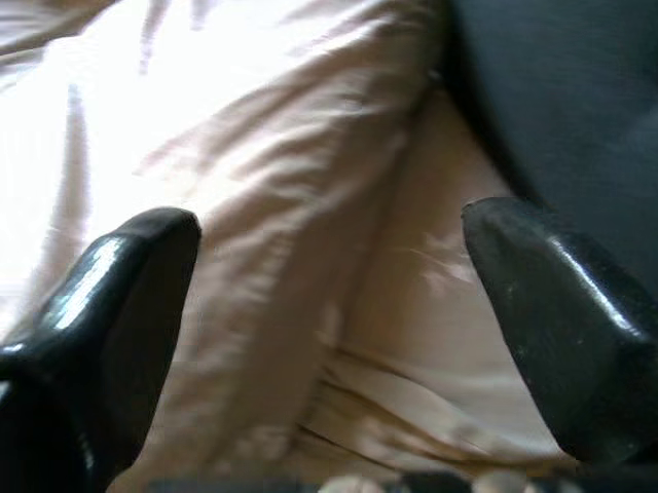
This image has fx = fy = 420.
Please compare the spot at (388,323) and the spot at (282,187) and say which is nearer to the camera. The spot at (282,187)
How far does the camera sit from the spot at (143,187)? 28.6 cm
What is the Euclidean distance between the spot at (541,23) and the spot at (143,187)? 34.9 cm
Let me know the depth of the spot at (321,172). 30.6 cm
If you measured from the camera, would the spot at (541,23) or the spot at (445,421) be closer? The spot at (445,421)
Tell me the distance from the camera to the spot at (14,154). 32.8 cm
How far apart, point to point, are the spot at (388,323) and the spot at (445,421)? 8.7 cm
